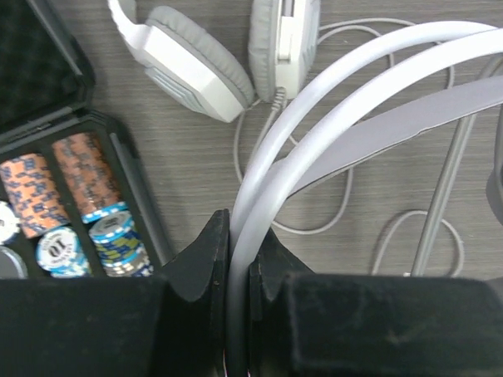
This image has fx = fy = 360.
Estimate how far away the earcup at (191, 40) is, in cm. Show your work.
True size ≈ 10.4 cm
Edge pixels: (154, 9), (254, 92)
Apparent size = √((254 − 154)² + (92 − 9)²) = 130 px
Distance = focal length × true size / apparent size = 360 × 10.4 / 130 = 28.8 cm
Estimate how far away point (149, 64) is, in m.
0.292
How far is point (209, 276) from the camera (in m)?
0.083
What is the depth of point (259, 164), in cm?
11.0
